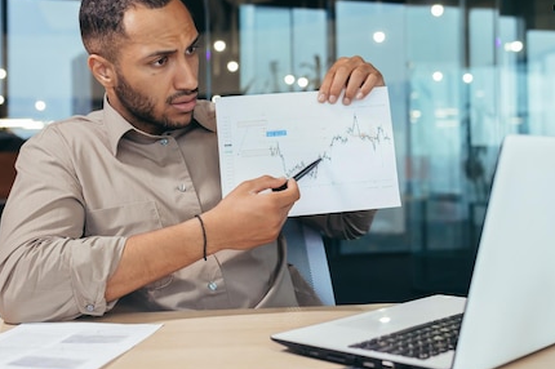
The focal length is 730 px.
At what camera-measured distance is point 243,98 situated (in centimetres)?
153

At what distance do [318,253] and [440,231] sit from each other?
10.5 feet

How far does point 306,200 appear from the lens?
1499mm

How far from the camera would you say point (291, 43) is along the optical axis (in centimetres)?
461

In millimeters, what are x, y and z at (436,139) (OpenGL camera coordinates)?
(1041, 290, -4719)

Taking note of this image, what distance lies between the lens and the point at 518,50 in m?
4.59

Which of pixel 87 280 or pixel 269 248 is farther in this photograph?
pixel 269 248

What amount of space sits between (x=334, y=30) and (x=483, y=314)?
4031mm

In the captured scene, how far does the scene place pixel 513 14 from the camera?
4594 millimetres

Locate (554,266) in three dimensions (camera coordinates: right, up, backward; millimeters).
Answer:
(351, -104, -915)

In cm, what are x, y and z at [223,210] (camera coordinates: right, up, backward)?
(-10, -5, -133)

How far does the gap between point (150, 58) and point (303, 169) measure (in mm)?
438

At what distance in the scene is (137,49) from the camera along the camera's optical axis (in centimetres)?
163

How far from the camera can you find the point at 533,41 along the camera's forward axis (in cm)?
458

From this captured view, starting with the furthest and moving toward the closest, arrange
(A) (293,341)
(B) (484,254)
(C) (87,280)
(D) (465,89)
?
(D) (465,89) → (C) (87,280) → (A) (293,341) → (B) (484,254)

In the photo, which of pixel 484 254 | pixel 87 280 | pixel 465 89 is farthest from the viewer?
pixel 465 89

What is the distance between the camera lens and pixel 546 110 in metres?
4.59

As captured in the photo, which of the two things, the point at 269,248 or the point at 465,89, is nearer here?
the point at 269,248

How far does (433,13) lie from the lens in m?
4.69

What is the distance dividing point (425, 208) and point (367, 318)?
3748 millimetres

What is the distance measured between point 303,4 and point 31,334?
12.3 feet

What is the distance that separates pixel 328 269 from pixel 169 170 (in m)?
0.46

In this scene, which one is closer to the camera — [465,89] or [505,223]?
[505,223]
